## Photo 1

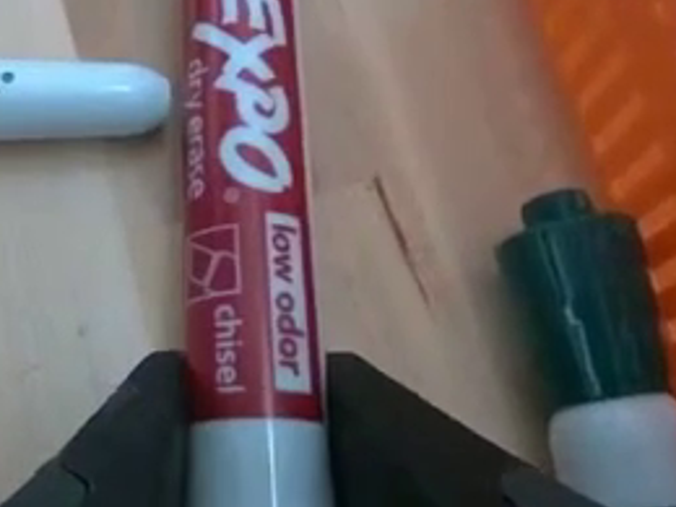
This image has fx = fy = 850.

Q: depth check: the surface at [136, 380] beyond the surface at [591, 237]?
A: Nope
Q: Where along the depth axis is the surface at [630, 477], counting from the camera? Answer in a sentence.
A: It's roughly 4.1 in from the lens.
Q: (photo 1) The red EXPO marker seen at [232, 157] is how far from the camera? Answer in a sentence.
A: The red EXPO marker seen at [232, 157] sits about 4.1 in away.
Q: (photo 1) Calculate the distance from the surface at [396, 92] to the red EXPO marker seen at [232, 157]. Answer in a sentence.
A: My estimate is 1.5 in.
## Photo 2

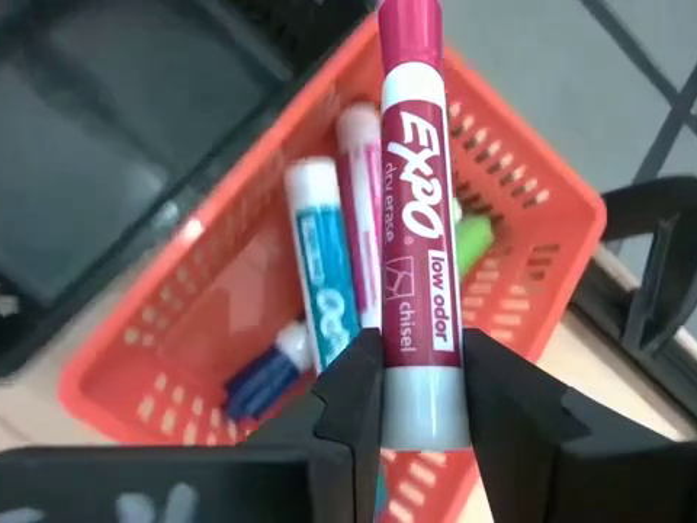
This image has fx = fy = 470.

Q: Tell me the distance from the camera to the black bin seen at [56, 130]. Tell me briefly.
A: Estimated at 6.5 in.
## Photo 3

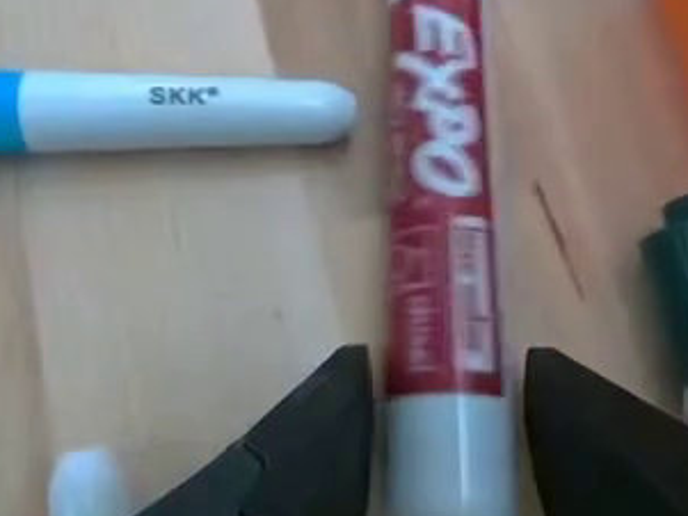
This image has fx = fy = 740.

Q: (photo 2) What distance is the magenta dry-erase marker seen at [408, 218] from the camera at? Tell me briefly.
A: Looks like 4.0 in.
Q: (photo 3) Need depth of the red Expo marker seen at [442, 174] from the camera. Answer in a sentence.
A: I'd say 4.1 in.
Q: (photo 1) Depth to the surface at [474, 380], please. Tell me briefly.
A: About 4.7 in.
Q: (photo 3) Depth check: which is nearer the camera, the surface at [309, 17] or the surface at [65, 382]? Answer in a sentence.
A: I'd say the surface at [65, 382].
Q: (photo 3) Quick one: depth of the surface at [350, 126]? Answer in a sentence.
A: The camera is 4.7 in from the surface at [350, 126].
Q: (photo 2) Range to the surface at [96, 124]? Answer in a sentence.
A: It's 6.7 in away.
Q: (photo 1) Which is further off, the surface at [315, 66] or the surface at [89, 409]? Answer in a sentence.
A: The surface at [315, 66] is further away.
